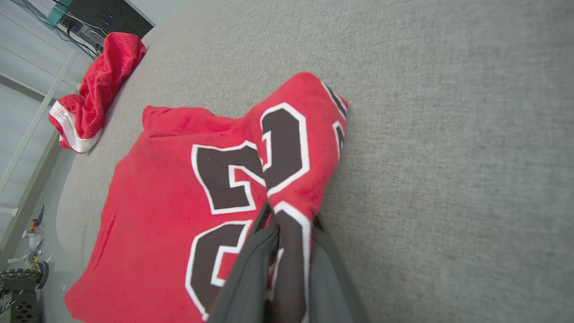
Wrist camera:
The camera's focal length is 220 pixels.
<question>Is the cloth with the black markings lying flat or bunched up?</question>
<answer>It is partly bunched up, with a raised fold at the gripper.</answer>
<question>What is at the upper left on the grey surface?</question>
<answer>A red and white cloth</answer>
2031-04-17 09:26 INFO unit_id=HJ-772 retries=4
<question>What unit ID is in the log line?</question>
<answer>HJ-772</answer>
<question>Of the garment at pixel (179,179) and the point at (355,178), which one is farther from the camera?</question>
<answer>Probably the garment at pixel (179,179).</answer>
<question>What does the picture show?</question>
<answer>A gripper is at a red fabric item with black, white-edged markings on a grey surface, with another red and white cloth lying further back.</answer>
